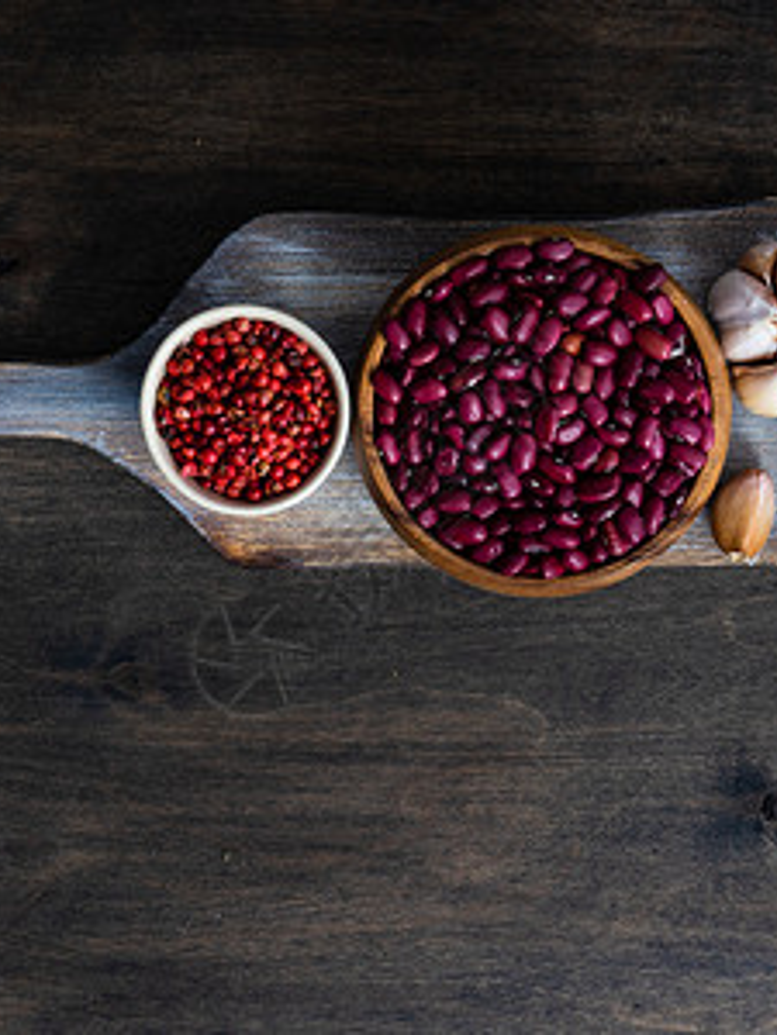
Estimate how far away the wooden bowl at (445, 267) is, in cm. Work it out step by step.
Edges: (351, 405), (734, 405)
Actual span ≈ 12.7 cm
Span in pixels = 734 − 351 = 383 px
Focal length ≈ 2260 px
Distance from the camera = focal length × actual span / span in pixels = 2260 × 12.7 / 383 = 74.9 cm
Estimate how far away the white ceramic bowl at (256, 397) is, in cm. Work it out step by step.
Edges: (245, 304), (245, 515)
Actual span ≈ 7.0 cm
Span in pixels = 515 − 304 = 211 px
Distance from the camera = focal length × actual span / span in pixels = 2260 × 7.0 / 211 = 75.0 cm
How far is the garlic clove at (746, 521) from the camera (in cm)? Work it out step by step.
Edges: (747, 468), (747, 562)
Actual span ≈ 3.2 cm
Span in pixels = 562 − 468 = 94 px
Distance from the camera = focal length × actual span / span in pixels = 2260 × 3.2 / 94 = 76.9 cm
